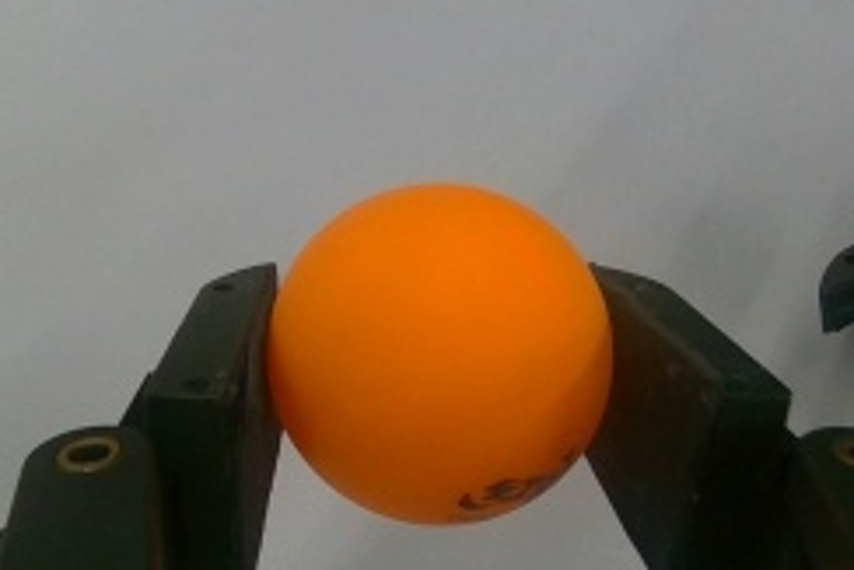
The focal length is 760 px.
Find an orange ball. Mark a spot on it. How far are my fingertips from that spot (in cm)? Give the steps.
Where the fingertips would meet: pixel (417, 331), depth ≈ 11.2 cm
Orange ball: pixel (439, 333), depth ≈ 7.9 cm
Forward = object depth - fingertip depth = 7.9 - 11.2 = -3.3 cm
Right of the fingertips ≈ -0.1 cm
Down from the fingertips ≈ 0.0 cm
Straight-line distance = √(forward² + right² + down²) = √((-3.3)² + (-0.1)² + 0.0²) = 3.3 cm
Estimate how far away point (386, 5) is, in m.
0.270
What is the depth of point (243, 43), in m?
0.249
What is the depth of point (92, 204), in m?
0.209
